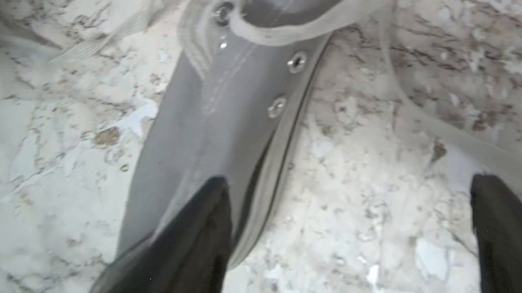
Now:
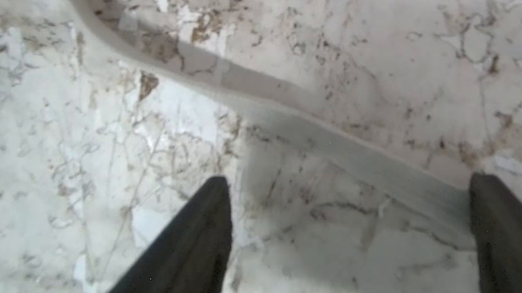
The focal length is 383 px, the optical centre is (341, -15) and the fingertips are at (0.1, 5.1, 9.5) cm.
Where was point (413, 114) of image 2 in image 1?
out of view
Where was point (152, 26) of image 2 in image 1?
[445, 113]
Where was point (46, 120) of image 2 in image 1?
[364, 162]
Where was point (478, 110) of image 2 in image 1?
out of view
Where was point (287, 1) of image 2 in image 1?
out of view
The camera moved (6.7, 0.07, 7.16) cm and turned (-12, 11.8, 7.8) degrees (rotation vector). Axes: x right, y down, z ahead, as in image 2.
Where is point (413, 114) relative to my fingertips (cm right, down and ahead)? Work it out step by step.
Match in image 1: out of view, so can't triangulate
Depth by eye ≈ 10.1 cm
Right of the camera ≈ 1.9 cm
Down from the camera ≈ 3.2 cm
From the fingertips = (right, down, depth) - fingertips = (1.9, 3.2, 10.1) - (0.1, 5.1, 9.5) = (1.8, -1.9, 0.6) cm
Is that point where the fingertips would close? maybe
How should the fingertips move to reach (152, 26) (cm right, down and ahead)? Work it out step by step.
Match in image 1: (445, 113)
Lens distortion: small
Without the rotation = (445, 113) rotated by (12, -11.8, -7.8) degrees = (371, 17)
Shift in x = 371 - 152 = 219 px
Pixels from centre = 371 - 341 = 30 px
Depth = (focal length × move right - pixels from centre × move ahead) / shift = (383 × 6.7 - 30 × 7.16) / 219 = (2566.1 - 214.8) / 219 = 2351.3 / 219 = 10.7 cm
Right of the camera = (x - centre x) × depth / focal length = (152 - 341) × 10.7 / 383 = -5.3 cm
Down from the camera = (y - centre y) × depth / focal length = (26 - (-15)) × 10.7 / 383 = 1.1 cm
From the fingertips = (right, down, depth) - fingertips = (-5.3, 1.1, 10.7) - (0.1, 5.1, 9.5) = (-5.4, -4.0, 1.2) cm
Is that point where the fingertips would close? no
